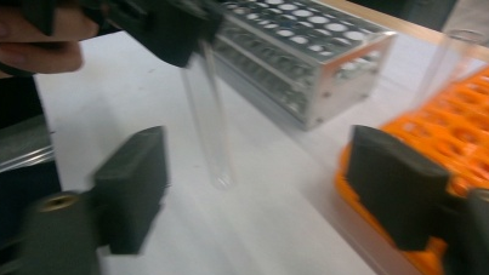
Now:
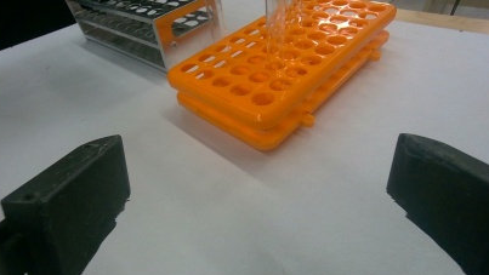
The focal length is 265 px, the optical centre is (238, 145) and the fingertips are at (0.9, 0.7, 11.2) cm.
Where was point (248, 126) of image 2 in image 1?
out of view
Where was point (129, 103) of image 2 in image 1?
[254, 156]
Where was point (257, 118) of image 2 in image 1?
out of view
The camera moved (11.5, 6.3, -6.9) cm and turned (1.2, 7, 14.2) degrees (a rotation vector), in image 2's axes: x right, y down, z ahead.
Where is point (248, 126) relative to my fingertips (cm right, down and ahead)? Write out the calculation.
In image 1: out of view, so can't triangulate
Depth ≈ 19.8 cm
Right of the camera = (x - centre x) * depth / focal length = (248 - 238) * 19.8 / 265 = 0.7 cm
Down from the camera = (y - centre y) * depth / focal length = (126 - 145) * 19.8 / 265 = -1.4 cm
Offset = (right, down, depth) - fingertips = (0.7, -1.4, 19.8) - (0.9, 0.7, 11.2) = (-0.2, -2.1, 8.6) cm
Between the fingers? no
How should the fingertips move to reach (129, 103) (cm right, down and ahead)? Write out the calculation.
In image 1: (254, 156)
Lens distortion: small
With the camera's turn undone = (254, 156) rotated by (-1.2, -7, -14.2) degrees = (225, 161)
Shift in x = 225 - 129 = 96 px
Pixels from centre = 225 - 238 = -13 px
Depth = (focal length * move right - pixels from centre * move ahead) / shift = (265 * 11.5 - (-13) * (-6.9)) / 96 = (3047.5 - 89.7) / 96 = 2957.8 / 96 = 30.8 cm
Right of the camera = (x - centre x) * depth / focal length = (129 - 238) * 30.8 / 265 = -12.7 cm
Down from the camera = (y - centre y) * depth / focal length = (103 - 145) * 30.8 / 265 = -4.9 cm
Offset = (right, down, depth) - fingertips = (-12.7, -4.9, 30.8) - (0.9, 0.7, 11.2) = (-13.6, -5.6, 19.6) cm
Between the fingers? no
